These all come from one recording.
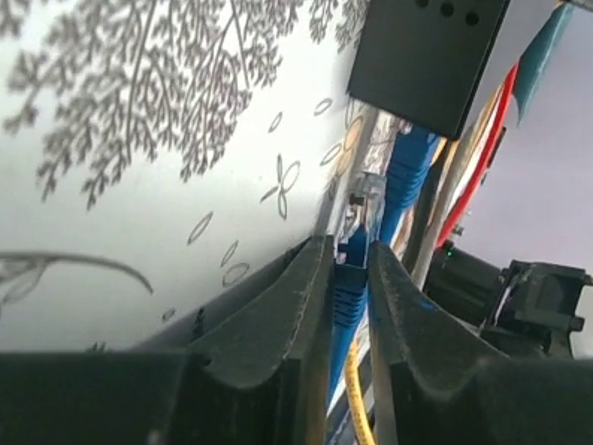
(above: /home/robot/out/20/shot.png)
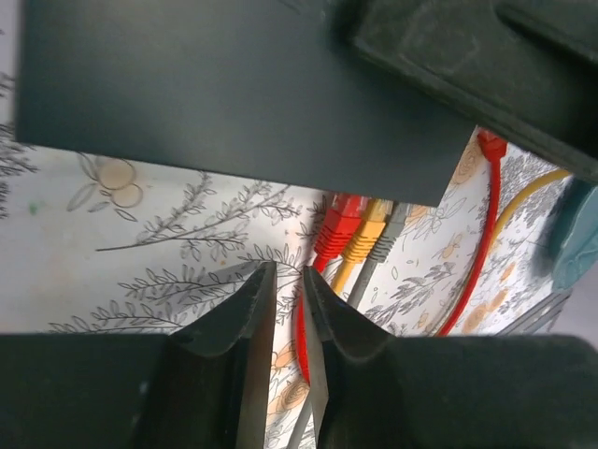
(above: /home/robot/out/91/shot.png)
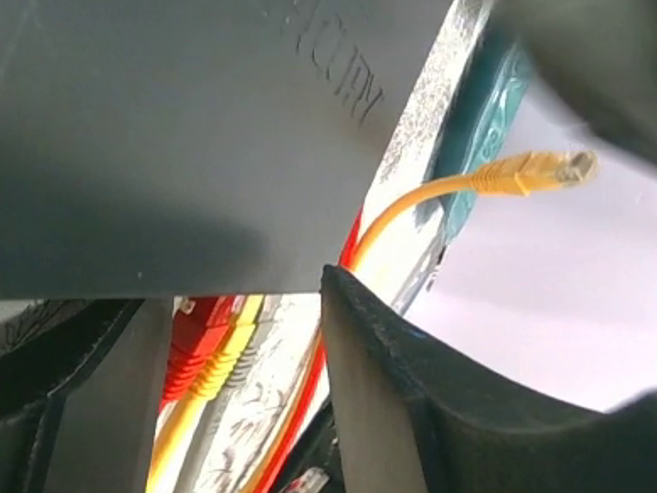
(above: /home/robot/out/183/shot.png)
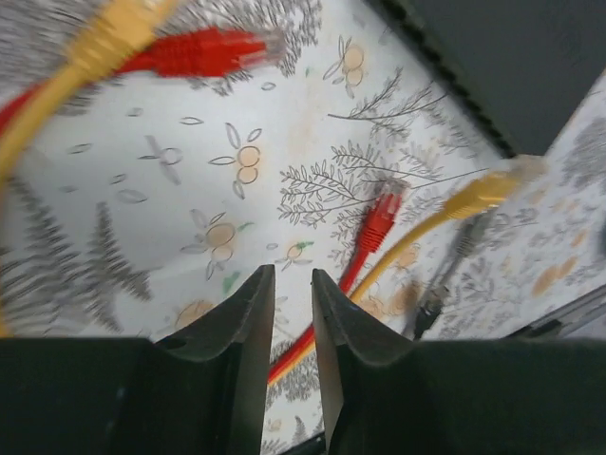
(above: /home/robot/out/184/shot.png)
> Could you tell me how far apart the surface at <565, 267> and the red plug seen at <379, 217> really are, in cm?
32.5 centimeters.
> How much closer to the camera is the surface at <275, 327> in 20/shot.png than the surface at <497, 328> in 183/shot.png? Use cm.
62.7 centimeters.
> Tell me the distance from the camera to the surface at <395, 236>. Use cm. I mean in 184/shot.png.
22.8 centimeters.
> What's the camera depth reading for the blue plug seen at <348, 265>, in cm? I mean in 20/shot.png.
14.3 centimeters.
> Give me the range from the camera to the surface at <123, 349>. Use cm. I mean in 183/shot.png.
9.9 centimeters.
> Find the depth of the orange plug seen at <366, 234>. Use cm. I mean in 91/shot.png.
16.0 centimeters.
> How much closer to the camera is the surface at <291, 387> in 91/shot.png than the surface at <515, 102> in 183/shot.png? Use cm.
35.1 centimeters.
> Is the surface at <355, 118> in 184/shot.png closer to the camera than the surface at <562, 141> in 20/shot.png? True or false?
True.
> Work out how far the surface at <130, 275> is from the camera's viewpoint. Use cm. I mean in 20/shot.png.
7.9 centimeters.
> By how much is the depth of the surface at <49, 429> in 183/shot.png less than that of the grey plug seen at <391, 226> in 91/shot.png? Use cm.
10.5 centimeters.
